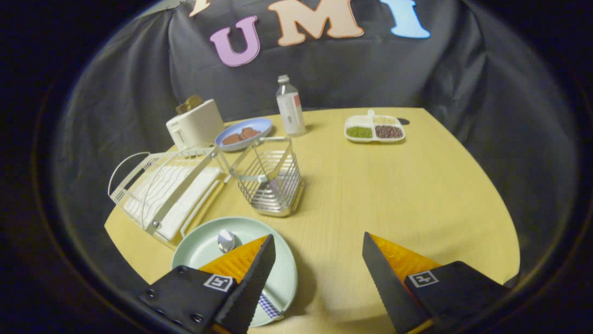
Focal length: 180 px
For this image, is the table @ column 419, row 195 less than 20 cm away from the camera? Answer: no
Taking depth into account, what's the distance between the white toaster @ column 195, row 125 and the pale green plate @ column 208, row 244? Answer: 45.1 cm
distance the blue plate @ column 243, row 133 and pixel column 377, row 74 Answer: 58.1 cm
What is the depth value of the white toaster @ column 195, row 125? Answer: 51.4 cm
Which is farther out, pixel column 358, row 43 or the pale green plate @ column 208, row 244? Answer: pixel column 358, row 43
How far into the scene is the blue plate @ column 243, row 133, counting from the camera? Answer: 58.4 cm
